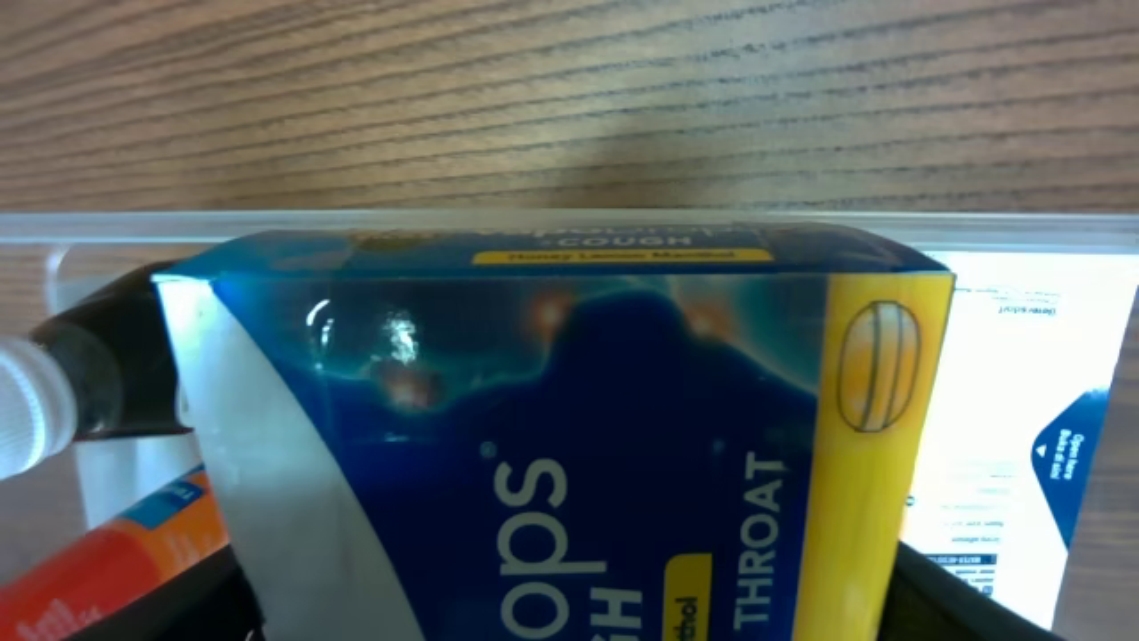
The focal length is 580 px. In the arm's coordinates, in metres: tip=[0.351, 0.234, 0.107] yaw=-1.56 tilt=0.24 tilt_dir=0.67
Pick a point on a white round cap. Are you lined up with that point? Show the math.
White round cap: pixel (38, 394)
Where the gripper would land: (614, 343)
Error right in the picture ≈ -0.119 m
Error up in the picture ≈ 0.010 m, ignoring height (the point only appears below the landing spot because of the viewpoint)
Picture right, in the arm's axes = (cos(yaw), sin(yaw)) = (cos(-1.56), sin(-1.56)) = (0.011, -1.000)
Picture up, in the arm's axes = (-sin(yaw), cos(yaw)) = (1.000, 0.011)
Move = error right × picture right + error up × picture up = -0.119 × (0.011, -1.000) + 0.010 × (1.000, 0.011) = (0.009, 0.119) m
New position = tip + move = (0.351, 0.234) + (0.009, 0.119) = (0.360, 0.353) m
Distance to move = √(0.009² + 0.119²) = 0.119 m
Lined up (within 0.02 m)? 0.119 ≥ 0.02, so no
